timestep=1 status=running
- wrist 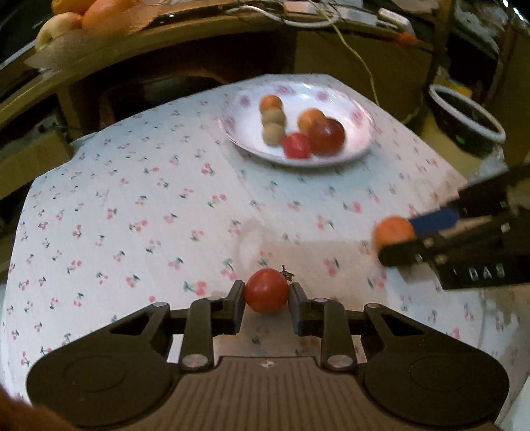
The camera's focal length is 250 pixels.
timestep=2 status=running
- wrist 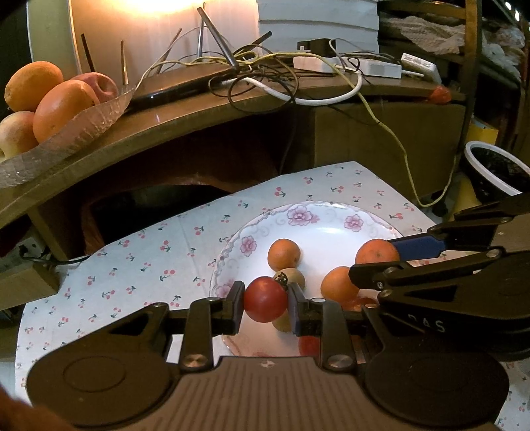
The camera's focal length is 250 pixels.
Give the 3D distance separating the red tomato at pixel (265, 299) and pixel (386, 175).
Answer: 0.377 metres.
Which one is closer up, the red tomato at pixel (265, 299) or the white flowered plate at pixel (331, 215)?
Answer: The red tomato.
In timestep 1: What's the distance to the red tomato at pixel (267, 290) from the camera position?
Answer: 0.137 metres.
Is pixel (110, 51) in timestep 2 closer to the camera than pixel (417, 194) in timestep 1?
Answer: No.
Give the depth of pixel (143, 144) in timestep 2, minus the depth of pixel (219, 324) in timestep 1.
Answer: 0.122 metres.
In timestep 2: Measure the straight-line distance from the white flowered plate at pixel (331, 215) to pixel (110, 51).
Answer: 0.601 metres.
